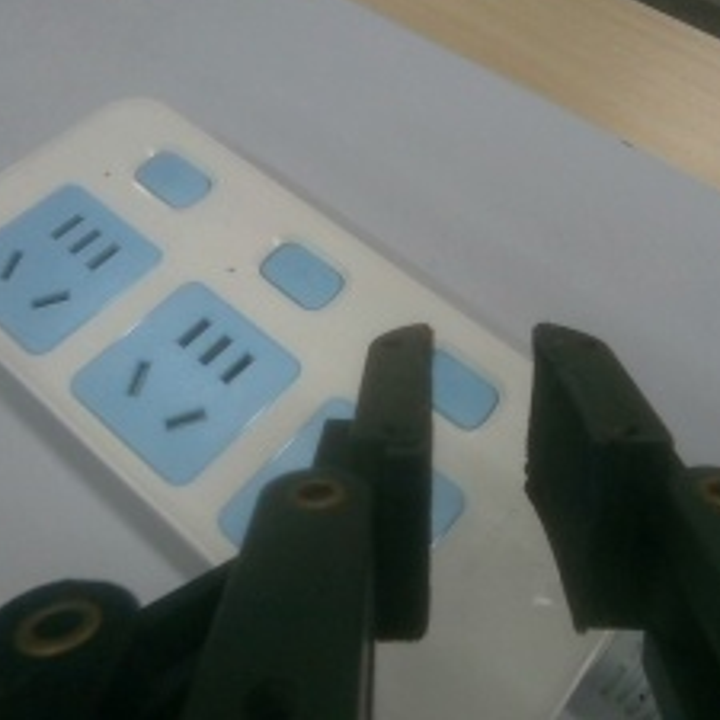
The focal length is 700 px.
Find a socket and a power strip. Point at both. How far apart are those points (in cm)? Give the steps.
Socket: at (180, 385), depth ≈ 13.9 cm
Power strip: at (174, 299), depth ≈ 14.9 cm
Difference in the image plane ≈ 1.8 cm
Depth difference = 14.9 - 13.9 = 1.0 cm
Straight-line distance = sqrt(difference in the image plane^2 + depth difference^2) = sqrt(1.8^2 + 1.0^2) = 2.1 cm
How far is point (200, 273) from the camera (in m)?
0.15
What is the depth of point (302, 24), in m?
0.24
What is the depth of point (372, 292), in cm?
15.3
